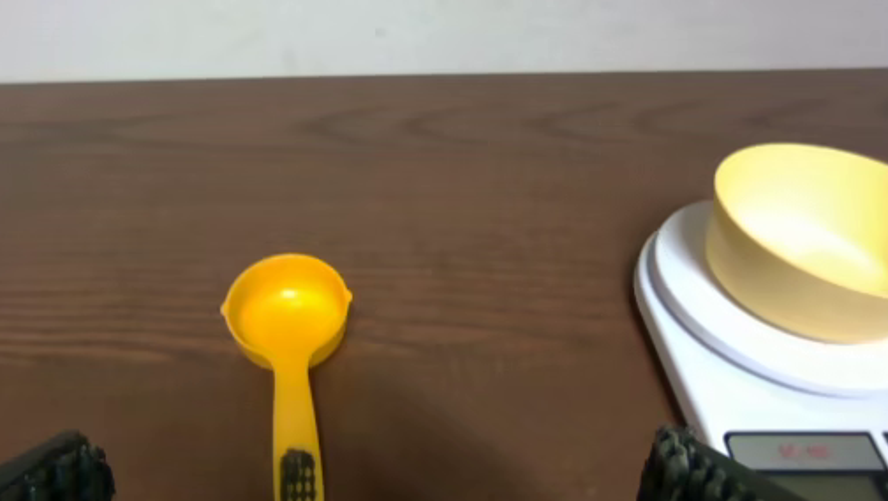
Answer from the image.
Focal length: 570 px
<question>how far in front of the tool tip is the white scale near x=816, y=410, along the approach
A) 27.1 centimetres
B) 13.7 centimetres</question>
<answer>B</answer>
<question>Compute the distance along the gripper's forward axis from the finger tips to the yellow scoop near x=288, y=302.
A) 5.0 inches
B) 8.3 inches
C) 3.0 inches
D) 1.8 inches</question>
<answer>B</answer>
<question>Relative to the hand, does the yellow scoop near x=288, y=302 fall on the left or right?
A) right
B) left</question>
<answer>B</answer>
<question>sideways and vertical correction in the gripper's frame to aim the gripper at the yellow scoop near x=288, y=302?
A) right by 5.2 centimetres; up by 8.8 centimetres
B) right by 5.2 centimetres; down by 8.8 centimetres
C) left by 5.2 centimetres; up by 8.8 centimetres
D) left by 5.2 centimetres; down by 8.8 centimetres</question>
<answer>D</answer>
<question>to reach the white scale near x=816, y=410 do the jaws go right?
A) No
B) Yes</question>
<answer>B</answer>
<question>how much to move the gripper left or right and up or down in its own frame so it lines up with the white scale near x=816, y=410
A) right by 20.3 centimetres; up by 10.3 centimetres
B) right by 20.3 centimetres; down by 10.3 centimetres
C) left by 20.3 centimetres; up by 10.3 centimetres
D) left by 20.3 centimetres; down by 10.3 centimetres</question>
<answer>B</answer>
